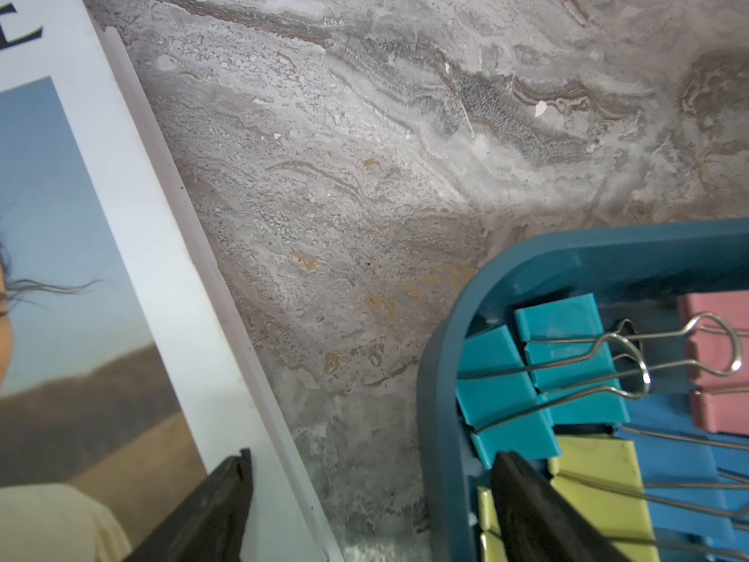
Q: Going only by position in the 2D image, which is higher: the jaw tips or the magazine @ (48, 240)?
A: The magazine @ (48, 240)
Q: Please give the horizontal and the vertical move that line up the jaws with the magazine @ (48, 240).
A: Left 0.102m / up 0.053m
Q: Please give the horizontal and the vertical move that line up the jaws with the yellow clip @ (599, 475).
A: Right 0.091m / down 0.036m
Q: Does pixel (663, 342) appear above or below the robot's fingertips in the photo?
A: Above
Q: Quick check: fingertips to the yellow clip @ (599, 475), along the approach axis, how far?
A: 0.018m
